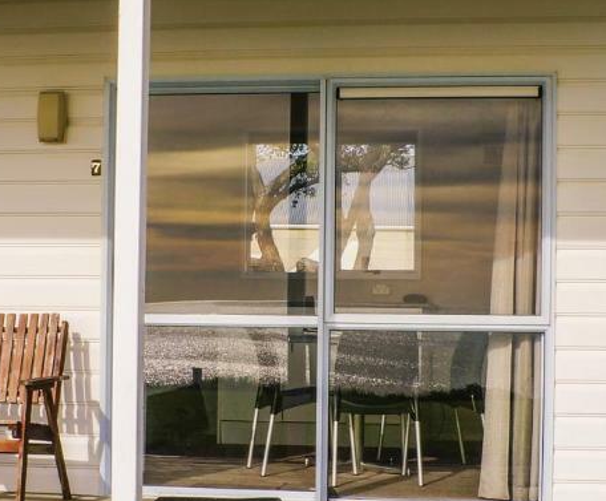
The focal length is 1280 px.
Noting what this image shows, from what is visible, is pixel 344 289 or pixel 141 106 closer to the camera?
pixel 141 106

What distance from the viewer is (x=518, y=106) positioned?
5.91 meters

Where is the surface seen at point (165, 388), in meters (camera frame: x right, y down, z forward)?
(-0.66, 0.66, 6.13)

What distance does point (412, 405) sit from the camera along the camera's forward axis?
5952 millimetres

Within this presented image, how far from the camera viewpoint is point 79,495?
610 centimetres

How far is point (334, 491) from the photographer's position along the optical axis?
19.5ft

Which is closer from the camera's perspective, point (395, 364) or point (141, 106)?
point (141, 106)

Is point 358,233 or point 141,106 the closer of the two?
point 141,106

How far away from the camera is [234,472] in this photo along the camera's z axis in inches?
240

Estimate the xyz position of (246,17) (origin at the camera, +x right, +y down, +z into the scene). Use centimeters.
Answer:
(-27, -109, 597)

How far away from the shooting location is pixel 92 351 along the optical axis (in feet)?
19.9

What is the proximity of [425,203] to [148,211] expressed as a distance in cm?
130

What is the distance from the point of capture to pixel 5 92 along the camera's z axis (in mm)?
6144

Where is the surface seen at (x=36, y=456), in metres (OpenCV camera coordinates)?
(-1.30, 1.01, 6.18)

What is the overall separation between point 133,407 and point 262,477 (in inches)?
61.0

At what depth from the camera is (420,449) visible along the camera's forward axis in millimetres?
6013

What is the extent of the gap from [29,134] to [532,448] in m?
2.78

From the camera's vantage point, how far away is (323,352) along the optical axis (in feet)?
19.3

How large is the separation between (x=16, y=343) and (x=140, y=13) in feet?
6.39

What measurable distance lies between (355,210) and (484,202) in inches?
23.0

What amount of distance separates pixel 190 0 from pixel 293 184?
3.28 ft
